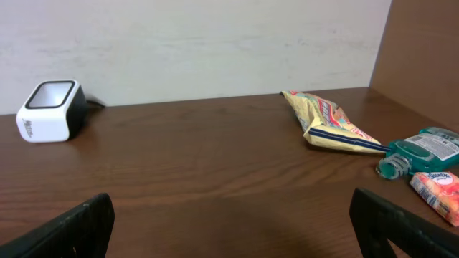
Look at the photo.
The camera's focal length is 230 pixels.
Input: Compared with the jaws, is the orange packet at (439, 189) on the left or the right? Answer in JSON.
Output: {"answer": "right"}
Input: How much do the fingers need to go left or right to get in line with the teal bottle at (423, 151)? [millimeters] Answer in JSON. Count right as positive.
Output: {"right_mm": 304}
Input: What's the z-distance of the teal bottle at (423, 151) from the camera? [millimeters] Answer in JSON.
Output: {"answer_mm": 359}
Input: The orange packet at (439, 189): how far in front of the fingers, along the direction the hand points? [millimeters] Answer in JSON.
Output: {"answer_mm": 172}
